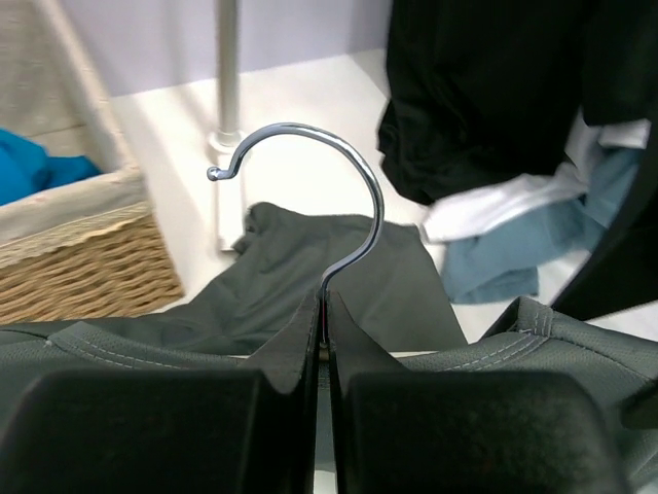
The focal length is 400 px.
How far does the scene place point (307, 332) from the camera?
0.102 metres

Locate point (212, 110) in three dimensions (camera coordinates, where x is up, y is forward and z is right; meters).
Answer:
(0.219, 0.624, -0.185)

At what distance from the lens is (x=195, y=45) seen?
24.38 inches

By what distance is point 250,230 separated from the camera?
48.0cm

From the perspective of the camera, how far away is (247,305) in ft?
1.403

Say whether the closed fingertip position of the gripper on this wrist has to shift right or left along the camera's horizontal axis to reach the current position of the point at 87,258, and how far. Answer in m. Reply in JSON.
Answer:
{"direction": "left", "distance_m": 0.196}

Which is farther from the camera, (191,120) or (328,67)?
(328,67)

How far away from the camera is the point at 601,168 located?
0.464 metres

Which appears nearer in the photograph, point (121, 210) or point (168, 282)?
point (121, 210)

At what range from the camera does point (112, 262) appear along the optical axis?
0.343 metres

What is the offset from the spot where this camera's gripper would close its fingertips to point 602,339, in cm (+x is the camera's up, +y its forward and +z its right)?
(-1.6, 0.7, 10.9)

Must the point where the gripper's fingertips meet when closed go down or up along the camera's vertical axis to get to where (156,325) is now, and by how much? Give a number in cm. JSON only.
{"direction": "down", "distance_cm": 5.3}

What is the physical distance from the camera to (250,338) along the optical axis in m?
0.403

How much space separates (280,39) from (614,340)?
2.250 ft

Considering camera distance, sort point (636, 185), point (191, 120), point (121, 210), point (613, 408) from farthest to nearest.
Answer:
point (191, 120) → point (121, 210) → point (636, 185) → point (613, 408)

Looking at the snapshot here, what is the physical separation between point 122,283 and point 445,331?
0.330 meters

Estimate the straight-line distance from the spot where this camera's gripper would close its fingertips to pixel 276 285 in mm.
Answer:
301

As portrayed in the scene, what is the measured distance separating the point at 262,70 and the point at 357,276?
1.478 ft

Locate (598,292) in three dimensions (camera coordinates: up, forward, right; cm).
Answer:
(-2.3, 21.2, 14.4)

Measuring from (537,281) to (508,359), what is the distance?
389 millimetres

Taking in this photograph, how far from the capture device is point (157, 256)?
0.369 metres

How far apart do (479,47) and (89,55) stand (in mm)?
536

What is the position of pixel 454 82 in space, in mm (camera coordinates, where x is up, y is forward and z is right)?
(244, 580, 181)

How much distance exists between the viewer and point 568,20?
1.366 feet

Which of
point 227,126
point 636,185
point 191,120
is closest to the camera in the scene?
point 636,185

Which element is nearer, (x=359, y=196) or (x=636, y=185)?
(x=636, y=185)

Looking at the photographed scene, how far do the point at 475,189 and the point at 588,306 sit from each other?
0.335m
